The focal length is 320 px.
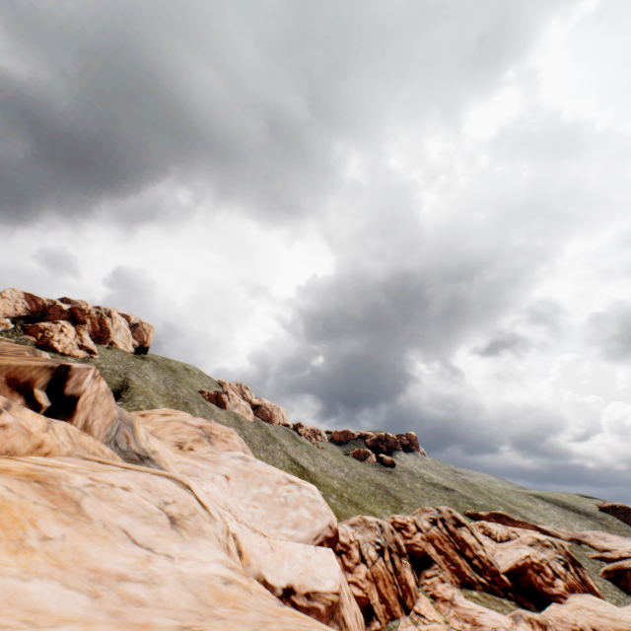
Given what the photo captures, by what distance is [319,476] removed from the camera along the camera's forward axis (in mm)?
66062

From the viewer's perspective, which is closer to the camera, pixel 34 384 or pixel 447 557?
pixel 34 384

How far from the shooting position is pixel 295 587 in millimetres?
10188

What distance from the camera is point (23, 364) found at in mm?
9695

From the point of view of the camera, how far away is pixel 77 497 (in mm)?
5656

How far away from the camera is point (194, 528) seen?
657 centimetres

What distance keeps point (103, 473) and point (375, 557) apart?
36955mm

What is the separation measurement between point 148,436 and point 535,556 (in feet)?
182

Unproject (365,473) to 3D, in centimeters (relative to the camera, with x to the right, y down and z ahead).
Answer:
(1259, 4000, 7975)

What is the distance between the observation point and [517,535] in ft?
188

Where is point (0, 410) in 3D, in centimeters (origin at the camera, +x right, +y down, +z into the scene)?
(-677, 204, 678)

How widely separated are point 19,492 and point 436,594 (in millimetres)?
47296

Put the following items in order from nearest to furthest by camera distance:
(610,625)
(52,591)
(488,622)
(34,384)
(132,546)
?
(52,591) < (132,546) < (34,384) < (488,622) < (610,625)

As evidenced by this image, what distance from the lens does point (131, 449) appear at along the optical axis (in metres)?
14.2

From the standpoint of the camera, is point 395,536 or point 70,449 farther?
point 395,536

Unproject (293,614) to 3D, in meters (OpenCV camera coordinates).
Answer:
(-0.31, 4.18, 4.41)

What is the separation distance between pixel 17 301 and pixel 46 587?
102 metres

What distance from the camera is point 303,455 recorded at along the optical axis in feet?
254

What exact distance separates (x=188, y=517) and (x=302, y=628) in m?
4.14

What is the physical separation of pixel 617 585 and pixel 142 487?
7644cm

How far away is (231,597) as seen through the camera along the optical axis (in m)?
4.64

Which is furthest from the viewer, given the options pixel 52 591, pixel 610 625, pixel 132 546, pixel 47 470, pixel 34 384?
pixel 610 625

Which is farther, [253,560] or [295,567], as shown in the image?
[295,567]
